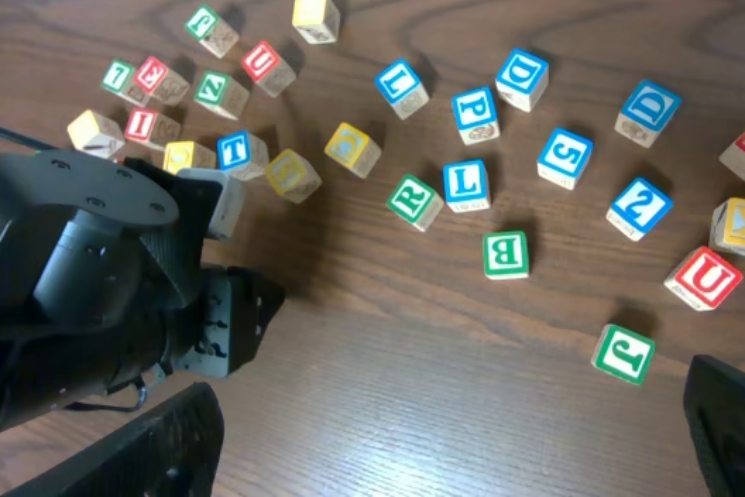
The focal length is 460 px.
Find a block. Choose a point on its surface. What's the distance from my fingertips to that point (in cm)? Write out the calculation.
Where the fingertips would meet: at (436, 408), depth ≈ 9.5 cm
Block: at (649, 108), depth ≈ 31.7 cm
Ahead = object depth - fingertip depth = 31.7 - 9.5 = 22.2 cm
Right of the fingertips ≈ 14.8 cm
Down from the fingertips ≈ -12.7 cm
Straight-line distance = √(ahead² + right² + down²) = √(22.2² + 14.8² + (-12.7)²) = 29.5 cm
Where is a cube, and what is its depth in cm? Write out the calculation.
Position in the image: (641, 206)
Opposite edges: (619, 230), (656, 188)
Size in pixels = √((656 - 619)² + (230 - 188)²) = 56 px
Actual size ≈ 3.7 cm
Depth = focal length · actual size / size in pixels = 460 · 3.7 / 56 = 30.4 cm
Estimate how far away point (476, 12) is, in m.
0.397
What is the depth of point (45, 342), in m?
0.194
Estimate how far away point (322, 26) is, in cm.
40.0
